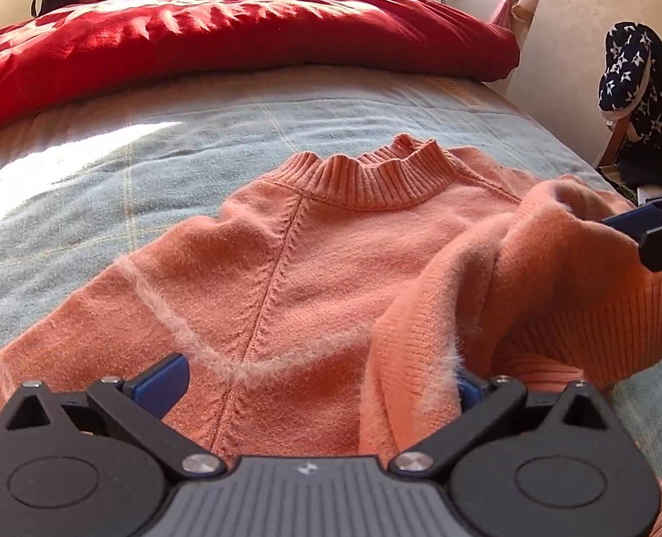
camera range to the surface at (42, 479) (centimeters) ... 4
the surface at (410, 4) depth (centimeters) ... 59
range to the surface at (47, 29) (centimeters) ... 37
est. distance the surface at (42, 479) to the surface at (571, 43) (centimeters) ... 192
